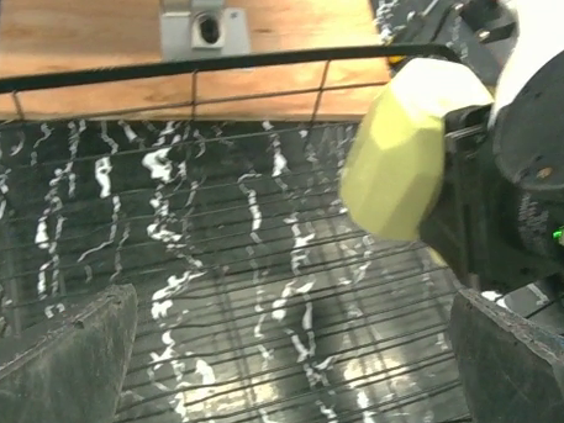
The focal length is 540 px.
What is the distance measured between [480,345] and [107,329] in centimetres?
9.0

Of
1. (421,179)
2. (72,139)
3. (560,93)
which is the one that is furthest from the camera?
(72,139)

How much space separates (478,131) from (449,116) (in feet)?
0.074

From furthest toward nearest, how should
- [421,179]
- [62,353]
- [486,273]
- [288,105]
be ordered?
[288,105] > [421,179] > [486,273] > [62,353]

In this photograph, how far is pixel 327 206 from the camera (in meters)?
0.558

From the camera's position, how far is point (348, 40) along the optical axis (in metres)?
0.671

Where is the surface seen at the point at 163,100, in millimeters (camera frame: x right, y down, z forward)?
(-125, -118, 578)

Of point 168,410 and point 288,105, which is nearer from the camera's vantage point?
point 168,410

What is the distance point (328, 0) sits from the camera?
0.701m

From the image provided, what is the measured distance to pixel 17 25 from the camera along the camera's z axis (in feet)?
1.947

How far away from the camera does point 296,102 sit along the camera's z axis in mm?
609

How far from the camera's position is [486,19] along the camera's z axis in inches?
9.50

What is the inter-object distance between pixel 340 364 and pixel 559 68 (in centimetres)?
36.1

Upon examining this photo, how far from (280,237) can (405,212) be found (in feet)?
0.653

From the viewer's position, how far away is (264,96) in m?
0.601

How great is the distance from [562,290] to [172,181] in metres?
0.425

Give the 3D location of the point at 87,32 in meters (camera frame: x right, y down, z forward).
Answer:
(-0.214, -0.197, 0.603)

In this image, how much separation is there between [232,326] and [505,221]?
0.285 metres

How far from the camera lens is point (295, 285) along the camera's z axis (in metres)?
0.508

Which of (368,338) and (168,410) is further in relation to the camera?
(368,338)

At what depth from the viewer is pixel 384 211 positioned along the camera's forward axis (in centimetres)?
35.6

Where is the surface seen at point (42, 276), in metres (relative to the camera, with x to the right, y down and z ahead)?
(-0.210, 0.058, 0.472)

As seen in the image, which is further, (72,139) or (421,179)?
(72,139)
